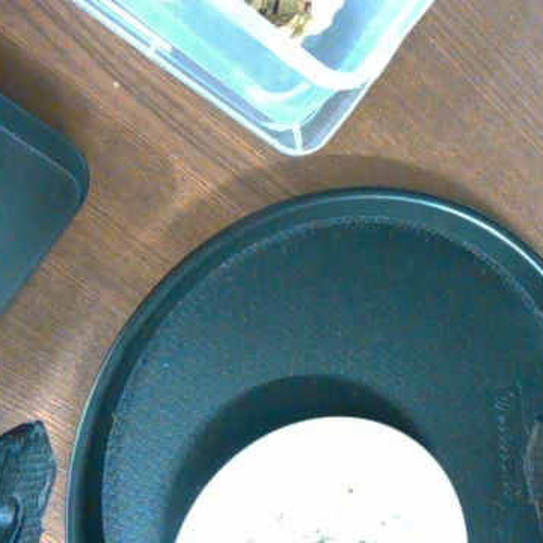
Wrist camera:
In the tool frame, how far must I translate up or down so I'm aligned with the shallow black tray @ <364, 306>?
down: 0.089 meters

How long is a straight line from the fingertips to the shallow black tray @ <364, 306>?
around 0.230 meters

